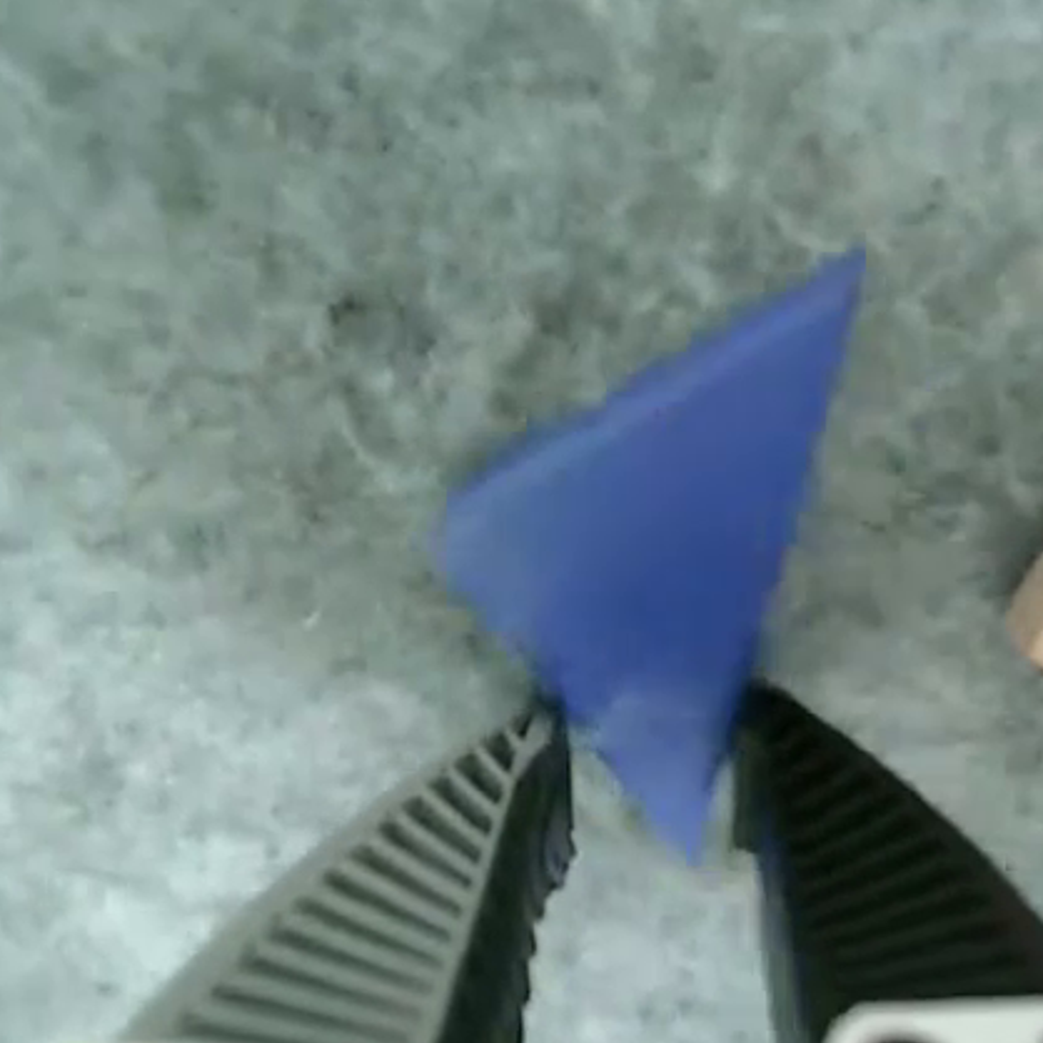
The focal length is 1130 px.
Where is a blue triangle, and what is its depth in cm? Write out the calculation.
Pixel: (622, 542)
Edge pixels: (493, 469), (782, 555)
Size in pixels = √((782 - 493)² + (555 - 469)²) = 302 px
Real size ≈ 2.8 cm
Depth = focal length × real size / size in pixels = 1130 × 2.8 / 302 = 10.5 cm
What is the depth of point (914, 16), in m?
0.09
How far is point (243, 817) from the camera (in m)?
0.13
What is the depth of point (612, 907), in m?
0.13
